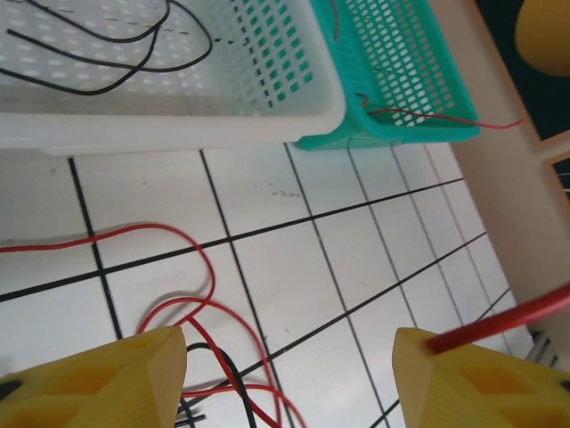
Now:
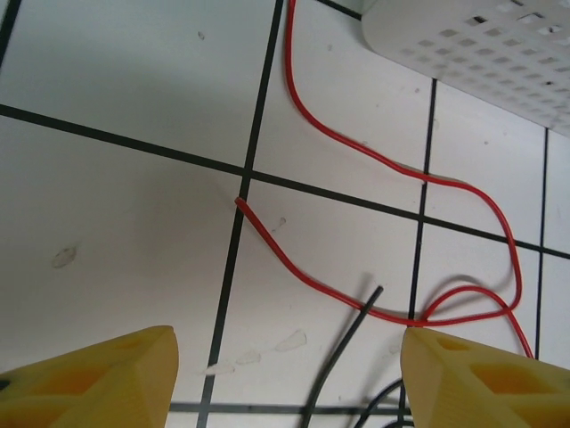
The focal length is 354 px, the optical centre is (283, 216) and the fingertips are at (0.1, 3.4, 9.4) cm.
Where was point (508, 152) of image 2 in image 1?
[170, 180]
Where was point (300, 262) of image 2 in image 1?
out of view
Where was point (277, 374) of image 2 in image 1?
out of view
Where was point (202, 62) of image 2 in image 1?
out of view
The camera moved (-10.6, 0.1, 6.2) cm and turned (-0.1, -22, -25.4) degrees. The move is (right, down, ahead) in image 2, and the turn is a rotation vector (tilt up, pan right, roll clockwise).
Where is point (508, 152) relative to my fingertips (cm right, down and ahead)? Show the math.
Match in image 1: (170, 180)
Lens distortion: small
Corrected for the turn = (170, 180) rotated by (0.1, 22, 25.4) degrees = (331, 167)
Disparity in x = 331 - 508 = -177 px
Pixels from centre = 331 - 283 = 48 px
Depth = (focal length * move right - pixels from centre * move ahead) / disparity = (354 * (-10.6) - 48 * 6.2) / (-177) = (-3752.4 - 297.6) / (-177) = -4050 / (-177) = 22.9 cm
Right of the camera: about 14.8 cm
Down from the camera: about -4.2 cm
Offset = (right, down, depth) - fingertips = (14.8, -4.2, 22.9) - (0.1, 3.4, 9.4) = (14.7, -7.6, 13.5) cm
Between the fingers? no
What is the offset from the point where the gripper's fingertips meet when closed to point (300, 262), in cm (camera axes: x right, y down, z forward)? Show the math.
Match in image 1: out of view, so can't triangulate
Depth: about 16.4 cm
Right of the camera = (x - centre x) * depth / focal length = (300 - 283) * 16.4 / 354 = 0.8 cm
Down from the camera = (y - centre y) * depth / focal length = (262 - 216) * 16.4 / 354 = 2.1 cm
Offset = (right, down, depth) - fingertips = (0.8, 2.1, 16.4) - (0.1, 3.4, 9.4) = (0.7, -1.3, 7.0) cm
Between the fingers? no
